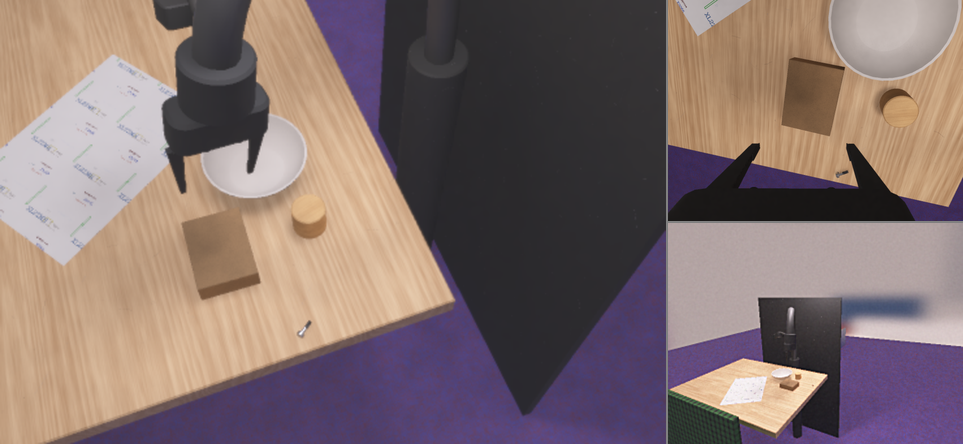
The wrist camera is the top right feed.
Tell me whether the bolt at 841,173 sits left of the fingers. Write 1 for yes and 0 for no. 0
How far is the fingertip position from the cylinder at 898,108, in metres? 0.150 metres
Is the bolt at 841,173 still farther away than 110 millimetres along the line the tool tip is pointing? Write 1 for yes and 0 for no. 1
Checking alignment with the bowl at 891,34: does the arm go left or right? right
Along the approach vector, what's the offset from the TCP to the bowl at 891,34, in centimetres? 13.2 centimetres
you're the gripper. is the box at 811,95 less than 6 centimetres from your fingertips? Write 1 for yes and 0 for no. 0
